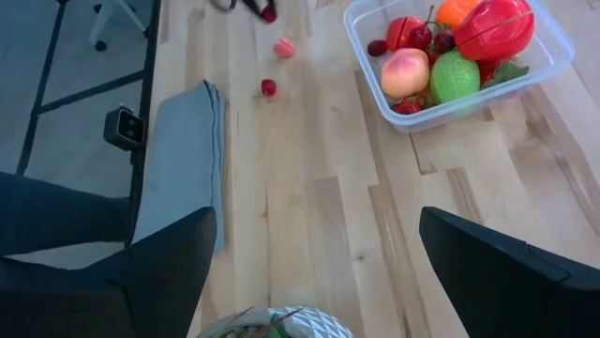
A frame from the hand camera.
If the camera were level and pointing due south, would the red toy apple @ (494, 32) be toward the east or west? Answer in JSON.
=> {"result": "west"}
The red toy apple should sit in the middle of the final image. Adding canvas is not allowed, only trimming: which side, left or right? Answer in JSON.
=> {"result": "left"}
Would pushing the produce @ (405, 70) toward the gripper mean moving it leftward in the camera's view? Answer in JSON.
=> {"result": "yes"}
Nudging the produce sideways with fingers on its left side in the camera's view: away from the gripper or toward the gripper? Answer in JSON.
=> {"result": "away from the gripper"}
